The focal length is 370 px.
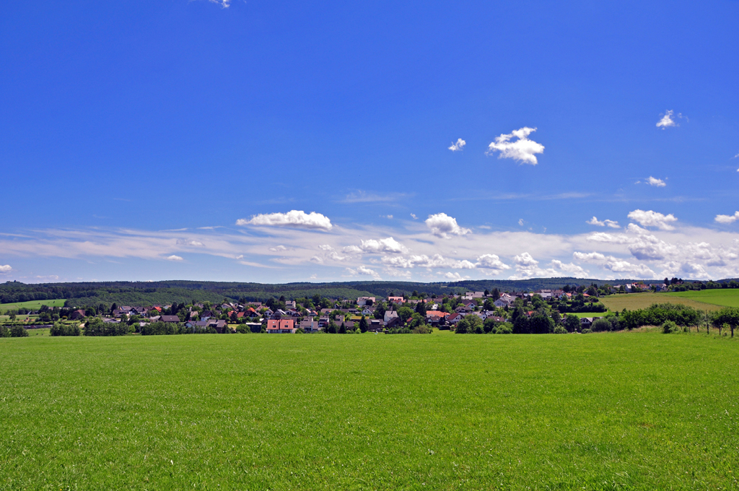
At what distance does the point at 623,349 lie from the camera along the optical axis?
37219 millimetres

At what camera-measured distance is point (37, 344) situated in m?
50.4

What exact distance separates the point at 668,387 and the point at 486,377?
999cm

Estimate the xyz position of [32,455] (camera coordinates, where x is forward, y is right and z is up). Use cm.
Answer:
(1273, -1157, -719)

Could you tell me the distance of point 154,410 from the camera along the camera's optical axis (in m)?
18.1

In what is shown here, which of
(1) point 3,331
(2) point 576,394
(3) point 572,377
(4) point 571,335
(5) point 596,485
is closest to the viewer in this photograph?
(5) point 596,485

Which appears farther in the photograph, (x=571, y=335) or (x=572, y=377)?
(x=571, y=335)

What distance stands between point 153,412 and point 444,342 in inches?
1527

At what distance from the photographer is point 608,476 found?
11125 mm

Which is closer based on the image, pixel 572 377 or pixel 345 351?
pixel 572 377

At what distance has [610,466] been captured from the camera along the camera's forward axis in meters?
11.7

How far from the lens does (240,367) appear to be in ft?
99.6

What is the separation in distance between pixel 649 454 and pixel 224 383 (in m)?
22.4

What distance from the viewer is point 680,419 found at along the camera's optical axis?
628 inches

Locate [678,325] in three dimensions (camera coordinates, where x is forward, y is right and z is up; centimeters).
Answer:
(5906, 4917, -1268)

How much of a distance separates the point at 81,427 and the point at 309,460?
10.5m

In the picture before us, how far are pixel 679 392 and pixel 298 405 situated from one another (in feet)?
66.9

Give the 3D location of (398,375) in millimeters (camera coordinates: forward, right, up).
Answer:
(26219, 2012, -9194)

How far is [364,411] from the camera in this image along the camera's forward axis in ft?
58.4

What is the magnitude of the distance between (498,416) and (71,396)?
22.4m

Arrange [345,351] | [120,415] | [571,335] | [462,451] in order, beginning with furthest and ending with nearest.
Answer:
[571,335]
[345,351]
[120,415]
[462,451]

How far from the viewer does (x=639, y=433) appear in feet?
47.3

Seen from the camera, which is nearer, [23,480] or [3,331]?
[23,480]
